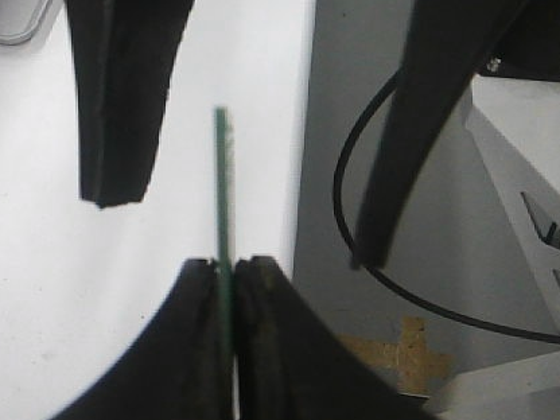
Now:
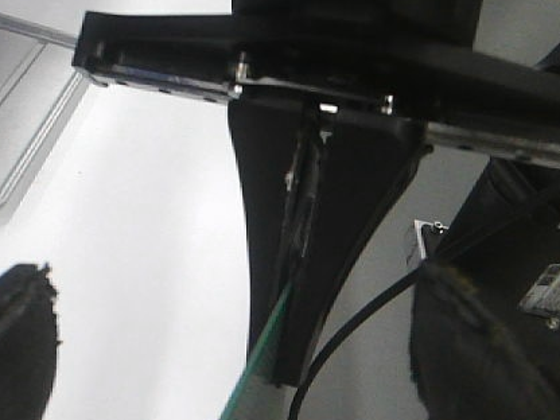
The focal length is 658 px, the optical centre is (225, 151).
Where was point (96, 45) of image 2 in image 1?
moved
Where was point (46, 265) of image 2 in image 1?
hidden
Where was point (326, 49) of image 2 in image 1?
out of view
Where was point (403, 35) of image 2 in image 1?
out of view
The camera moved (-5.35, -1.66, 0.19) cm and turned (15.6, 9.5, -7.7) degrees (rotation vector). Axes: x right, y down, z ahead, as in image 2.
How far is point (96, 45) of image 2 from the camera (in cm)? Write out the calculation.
Match in image 1: it moved, so can't triangulate
Depth by eye ≈ 17.5 cm
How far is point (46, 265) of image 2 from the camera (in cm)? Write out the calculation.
Match in image 1: hidden, so can't triangulate
Depth by eye ≈ 39.5 cm
